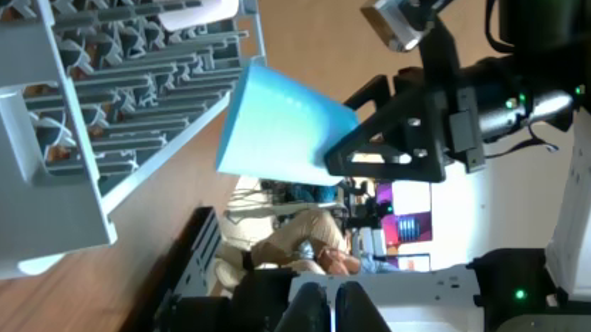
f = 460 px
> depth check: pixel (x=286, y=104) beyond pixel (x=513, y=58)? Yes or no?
no
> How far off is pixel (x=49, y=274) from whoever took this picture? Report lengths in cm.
Maybe 39.6 cm.
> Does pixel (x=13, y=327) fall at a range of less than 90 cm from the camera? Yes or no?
yes
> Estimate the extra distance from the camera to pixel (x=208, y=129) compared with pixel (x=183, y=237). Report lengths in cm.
11.5 cm.
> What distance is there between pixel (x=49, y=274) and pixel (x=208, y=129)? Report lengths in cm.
approx 40.2 cm
